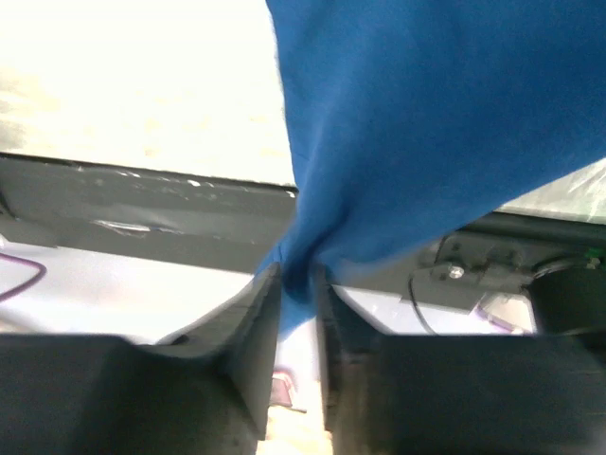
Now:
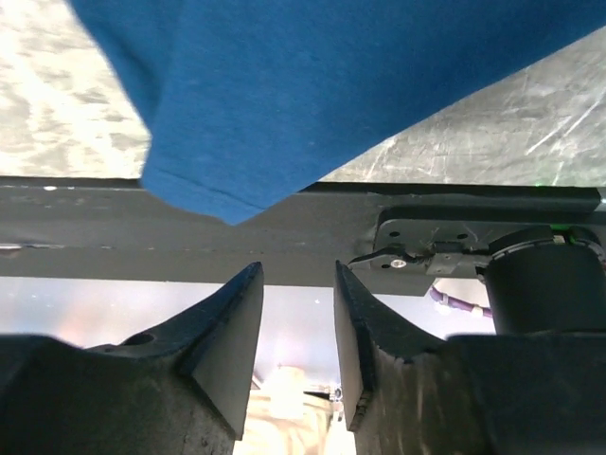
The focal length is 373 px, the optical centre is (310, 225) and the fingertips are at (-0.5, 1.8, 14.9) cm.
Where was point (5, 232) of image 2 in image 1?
[144, 216]
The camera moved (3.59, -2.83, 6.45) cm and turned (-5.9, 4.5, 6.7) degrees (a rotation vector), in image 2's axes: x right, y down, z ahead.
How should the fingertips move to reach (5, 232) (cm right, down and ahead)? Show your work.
Same point in image 1: (144, 216)
Lens distortion: small
Corrected for the turn = (144, 216) rotated by (5.9, -4.5, -6.7) degrees = (104, 198)
Disparity in x = 104 − 5 = 99 px
Pixels from centre = 104 − 310 = -206 px
Depth = (focal length × move right − pixels from centre × move ahead) / disparity = (373 × 3.59 − (-206) × 6.45) / 99 = (1339.07 − (-1328.7)) / 99 = 2667.77 / 99 = 26.9 cm
Right of the camera ≈ -22.3 cm
Down from the camera ≈ 0.5 cm
Offset = (right, down, depth) − fingertips = (-22.3, 0.5, 26.9) − (-0.5, 1.8, 14.9) = (-21.8, -1.3, 12.0) cm
Would closing now pinch that exact spot? no
